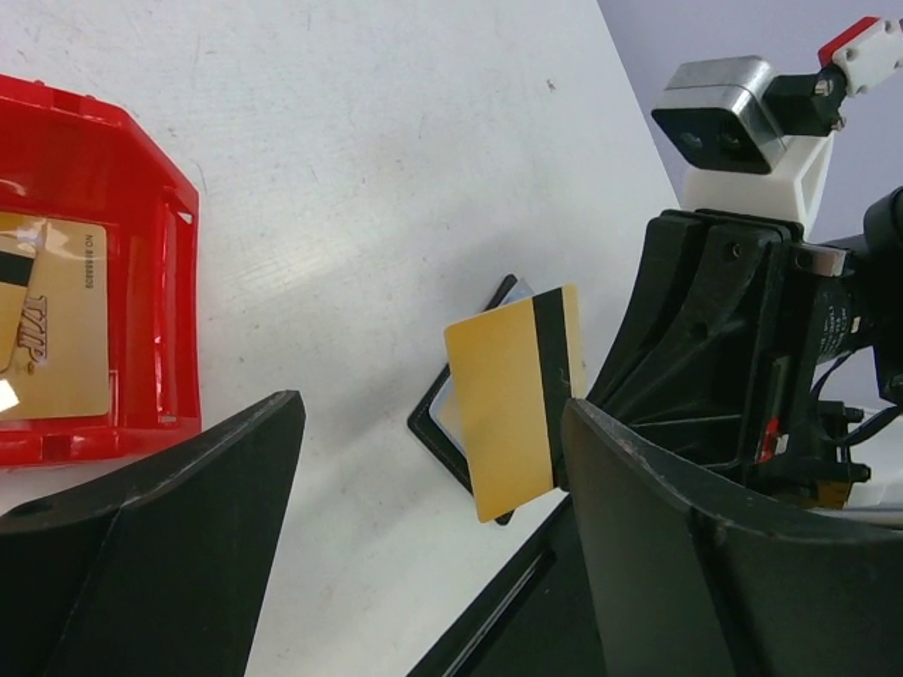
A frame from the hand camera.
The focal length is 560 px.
Q1. Tell me how far the end effector's fingertips are from the gold credit card at column 515, row 356.
A1. 56 mm

